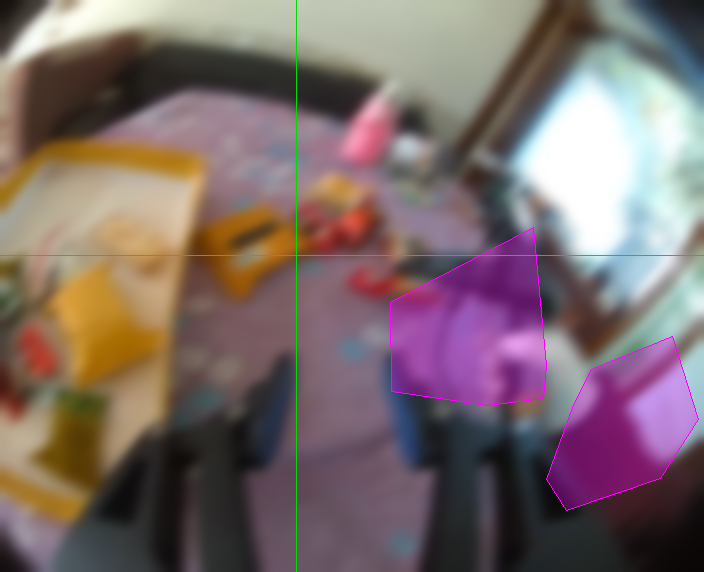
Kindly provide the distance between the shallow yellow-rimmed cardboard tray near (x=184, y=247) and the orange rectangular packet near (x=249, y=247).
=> 0.067 m
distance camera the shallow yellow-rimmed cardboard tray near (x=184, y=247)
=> The depth is 0.162 m.
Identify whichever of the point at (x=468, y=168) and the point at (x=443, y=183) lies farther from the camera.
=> The farther one is the point at (x=468, y=168).
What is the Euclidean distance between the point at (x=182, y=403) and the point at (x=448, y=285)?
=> Around 0.220 m.
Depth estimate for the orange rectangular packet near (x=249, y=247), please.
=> I'd estimate 0.221 m.
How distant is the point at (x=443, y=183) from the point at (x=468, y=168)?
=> Looks like 1.001 m.
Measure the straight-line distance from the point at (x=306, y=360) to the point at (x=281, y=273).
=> ~0.086 m
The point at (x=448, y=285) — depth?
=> It's 0.219 m away.
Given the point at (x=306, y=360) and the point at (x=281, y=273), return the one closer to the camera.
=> That's the point at (x=306, y=360).
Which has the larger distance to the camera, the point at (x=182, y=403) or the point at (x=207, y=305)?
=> It's the point at (x=207, y=305).
